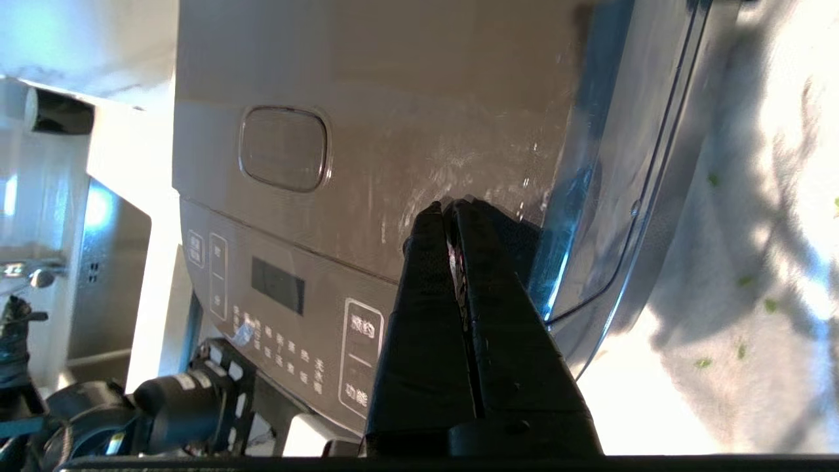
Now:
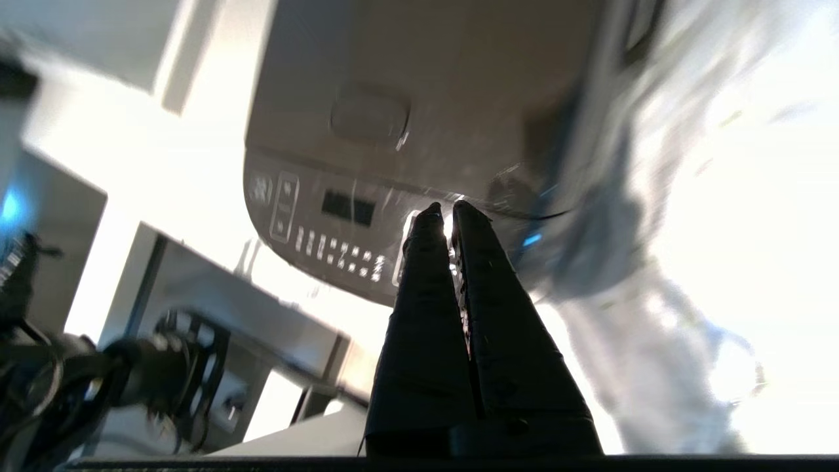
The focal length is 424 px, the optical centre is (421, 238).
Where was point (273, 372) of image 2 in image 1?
[297, 419]
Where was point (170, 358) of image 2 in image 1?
[198, 397]
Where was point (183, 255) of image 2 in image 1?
hidden
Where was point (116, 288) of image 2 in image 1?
[165, 314]
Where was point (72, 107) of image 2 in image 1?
[109, 136]
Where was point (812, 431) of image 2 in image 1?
out of view
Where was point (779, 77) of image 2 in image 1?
out of view
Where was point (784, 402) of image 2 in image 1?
out of view
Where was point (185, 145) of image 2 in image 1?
hidden
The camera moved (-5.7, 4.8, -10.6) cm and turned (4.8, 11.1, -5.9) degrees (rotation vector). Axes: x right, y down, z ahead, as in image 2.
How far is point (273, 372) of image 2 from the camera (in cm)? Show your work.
Same point in image 1: (297, 419)
Lens distortion: small
Without the rotation = (297, 419) rotated by (-4.8, -11.1, 5.9) degrees = (171, 461)
Shift in x = 171 - 273 = -102 px
Pixels from centre = 171 - 421 = -250 px
Depth = (focal length * move right - pixels from centre * move ahead) / shift = (424 * (-5.7) - (-250) * (-10.6)) / (-102) = (-2416.8 - 2650) / (-102) = -5066.8 / (-102) = 49.7 cm
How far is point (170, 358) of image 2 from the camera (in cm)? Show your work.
Same point in image 1: (198, 397)
Lens distortion: small
Without the rotation = (198, 397) rotated by (-4.8, -11.1, 5.9) degrees = (47, 432)
Shift in x = 47 - 170 = -123 px
Pixels from centre = 47 - 421 = -374 px
Depth = (focal length * move right - pixels from centre * move ahead) / shift = (424 * (-5.7) - (-374) * (-10.6)) / (-123) = (-2416.8 - 3964.4) / (-123) = -6381.2 / (-123) = 51.9 cm
